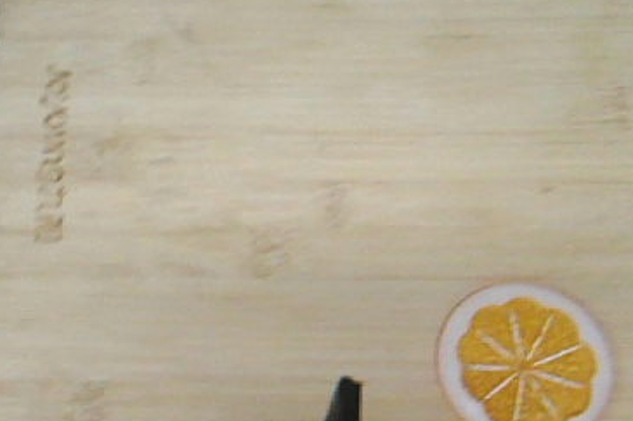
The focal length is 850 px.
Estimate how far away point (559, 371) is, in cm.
28.8
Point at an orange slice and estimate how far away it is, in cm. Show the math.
Pixel: (524, 359)
Endpoints: (439, 366), (611, 366)
Span in the image = 611 - 439 = 172 px
Physical span ≈ 5.8 cm
Depth = focal length · physical span / span in the image = 850 · 5.8 / 172 = 28.7 cm
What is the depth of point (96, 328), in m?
0.301
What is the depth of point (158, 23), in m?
0.325
